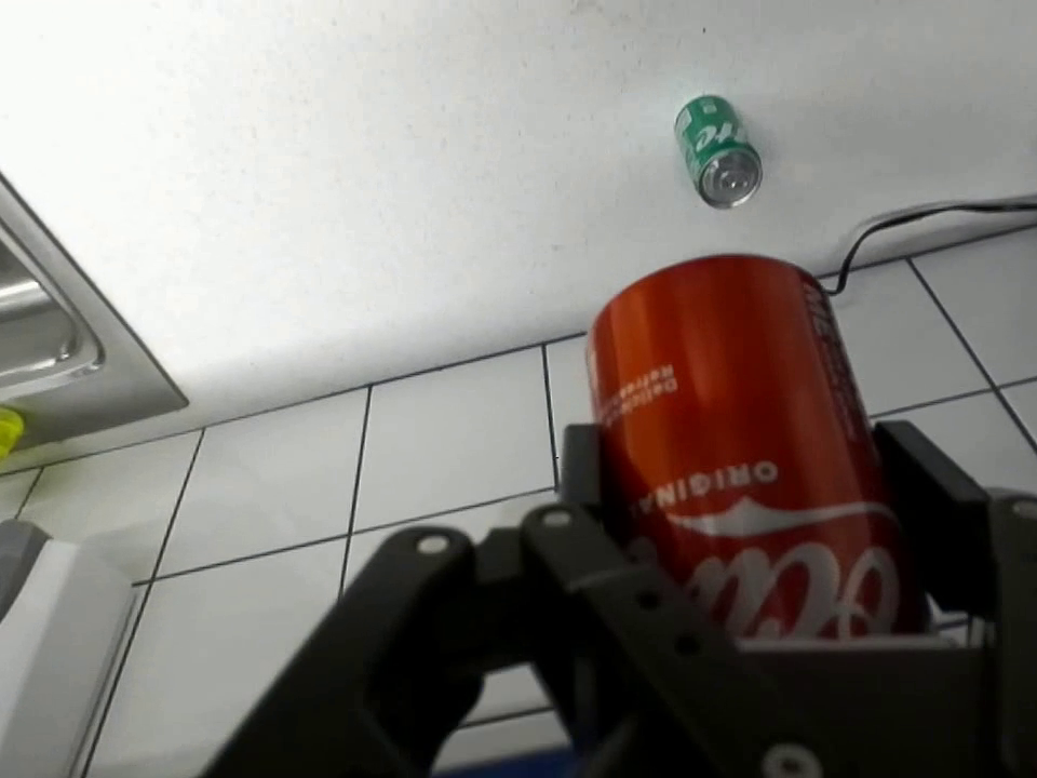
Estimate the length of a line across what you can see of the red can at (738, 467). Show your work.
Physical span ~ 4.8 cm
Opposite edges: (623, 505), (867, 425)
Apparent span = sqrt((867 - 623)**2 + (505 - 425)**2) = 257 px
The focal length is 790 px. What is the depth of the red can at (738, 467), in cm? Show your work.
Distance = focal length * physical span / apparent span = 790 * 4.8 / 257 = 14.8 cm
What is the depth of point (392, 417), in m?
0.85
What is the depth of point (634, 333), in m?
0.16
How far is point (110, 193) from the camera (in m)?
0.70
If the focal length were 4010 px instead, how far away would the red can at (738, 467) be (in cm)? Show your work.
Distance = focal length * physical span / apparent span = 4010 * 4.8 / 257 = 74.9 cm
